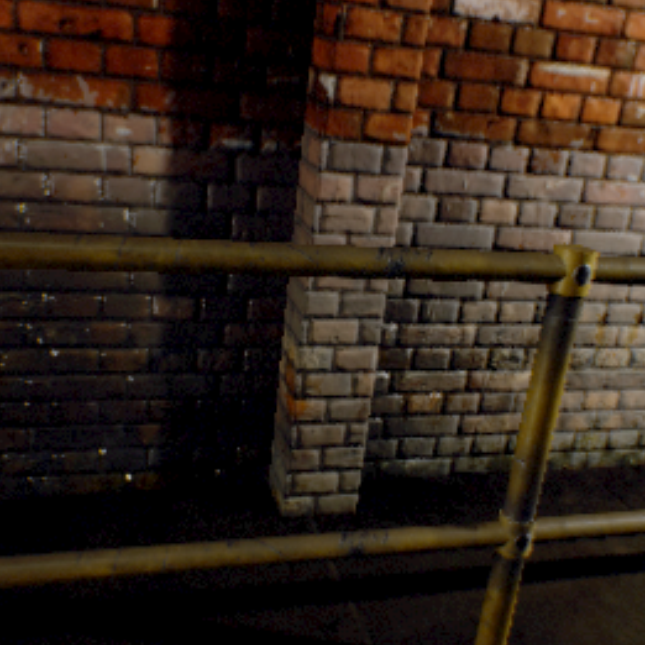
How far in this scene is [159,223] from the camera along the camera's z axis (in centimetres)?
248

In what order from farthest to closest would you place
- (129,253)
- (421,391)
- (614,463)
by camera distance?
1. (614,463)
2. (421,391)
3. (129,253)

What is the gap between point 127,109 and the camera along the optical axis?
7.67 feet

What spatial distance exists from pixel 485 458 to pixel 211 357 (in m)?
1.21

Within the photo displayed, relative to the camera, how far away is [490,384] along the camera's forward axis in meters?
3.03

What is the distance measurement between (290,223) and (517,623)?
1420 mm

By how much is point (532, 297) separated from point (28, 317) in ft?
5.80

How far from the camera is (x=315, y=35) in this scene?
2.38m

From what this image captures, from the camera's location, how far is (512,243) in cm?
285

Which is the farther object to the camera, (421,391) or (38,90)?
(421,391)

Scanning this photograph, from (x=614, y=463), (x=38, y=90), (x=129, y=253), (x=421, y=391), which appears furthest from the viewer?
(x=614, y=463)

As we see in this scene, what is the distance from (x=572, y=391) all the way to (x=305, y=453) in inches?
46.5

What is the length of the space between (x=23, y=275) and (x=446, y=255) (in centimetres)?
163

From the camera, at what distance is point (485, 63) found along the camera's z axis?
2.57 m

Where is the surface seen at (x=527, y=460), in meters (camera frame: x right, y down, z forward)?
(0.36, 0.25, 1.38)

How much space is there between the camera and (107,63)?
227cm

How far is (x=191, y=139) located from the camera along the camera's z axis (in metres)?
2.42

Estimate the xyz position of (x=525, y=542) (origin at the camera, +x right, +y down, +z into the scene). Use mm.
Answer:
(369, 403, 1423)

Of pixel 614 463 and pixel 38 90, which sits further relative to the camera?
pixel 614 463

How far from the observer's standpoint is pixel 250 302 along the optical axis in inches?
104

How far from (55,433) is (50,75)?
1132mm

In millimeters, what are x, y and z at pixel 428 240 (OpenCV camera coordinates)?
(369, -277, 2751)
